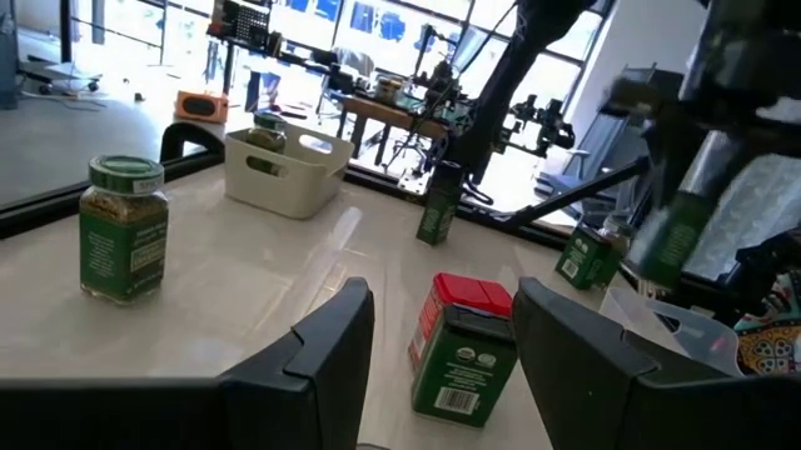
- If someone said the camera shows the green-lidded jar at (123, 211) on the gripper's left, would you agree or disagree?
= agree
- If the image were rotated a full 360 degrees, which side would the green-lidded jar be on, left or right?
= left
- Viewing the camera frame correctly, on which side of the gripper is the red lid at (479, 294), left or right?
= right
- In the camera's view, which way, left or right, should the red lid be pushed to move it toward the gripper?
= left
